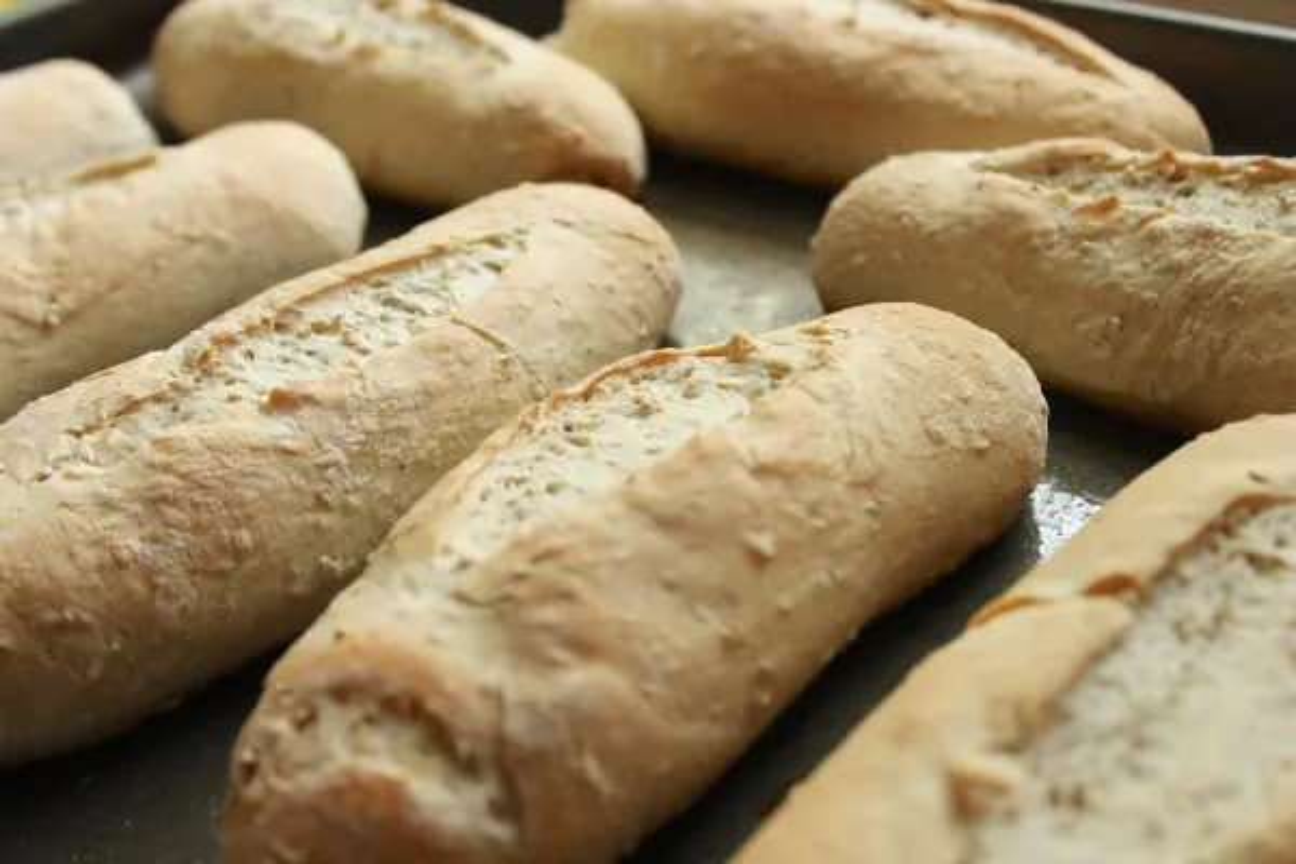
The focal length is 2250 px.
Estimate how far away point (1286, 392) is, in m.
0.555
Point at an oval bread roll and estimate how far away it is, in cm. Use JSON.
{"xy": [1091, 266], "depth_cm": 58.8}
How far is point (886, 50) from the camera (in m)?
0.684
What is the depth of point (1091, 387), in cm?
58.9
